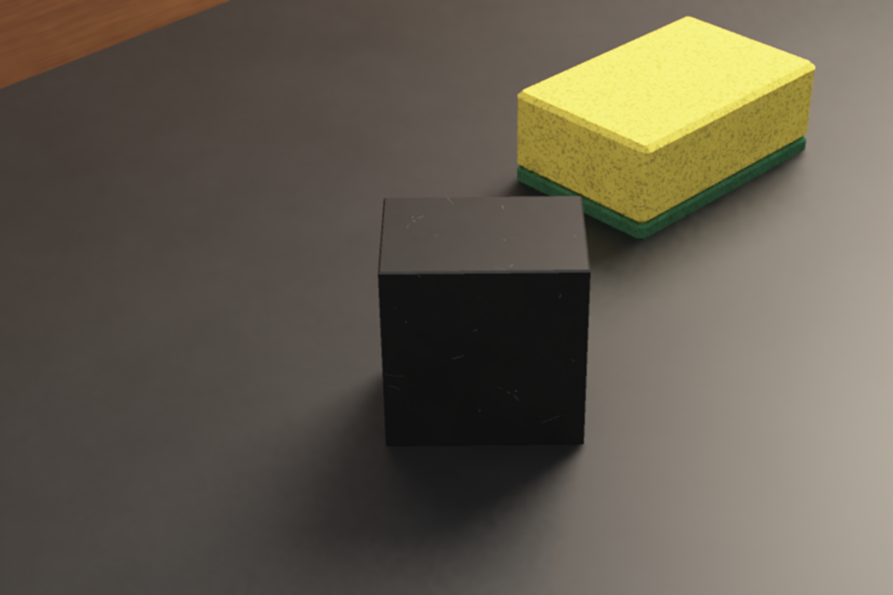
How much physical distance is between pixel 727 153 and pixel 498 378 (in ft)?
0.552

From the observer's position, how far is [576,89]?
23.26 inches

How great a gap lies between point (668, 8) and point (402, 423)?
0.335 m

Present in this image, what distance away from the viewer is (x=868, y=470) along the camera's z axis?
1.532 ft

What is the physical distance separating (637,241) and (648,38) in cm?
9.6

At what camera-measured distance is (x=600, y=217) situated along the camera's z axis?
58.3 cm

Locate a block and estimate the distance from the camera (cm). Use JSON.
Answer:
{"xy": [484, 321], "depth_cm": 45.4}

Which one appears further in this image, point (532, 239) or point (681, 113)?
point (681, 113)

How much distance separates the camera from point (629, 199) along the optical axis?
56.8cm

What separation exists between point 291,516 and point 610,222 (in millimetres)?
184

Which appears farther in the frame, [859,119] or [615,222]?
[859,119]

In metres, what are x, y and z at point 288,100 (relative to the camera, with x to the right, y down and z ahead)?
(-0.065, -0.081, 0.670)

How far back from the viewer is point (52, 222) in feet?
1.939

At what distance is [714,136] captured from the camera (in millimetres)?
578

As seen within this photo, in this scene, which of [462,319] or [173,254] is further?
[173,254]

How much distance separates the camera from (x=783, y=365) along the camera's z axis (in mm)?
510

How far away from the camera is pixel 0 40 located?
806 mm

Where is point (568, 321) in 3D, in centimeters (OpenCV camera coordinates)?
(3.4, 0.7, 45.4)
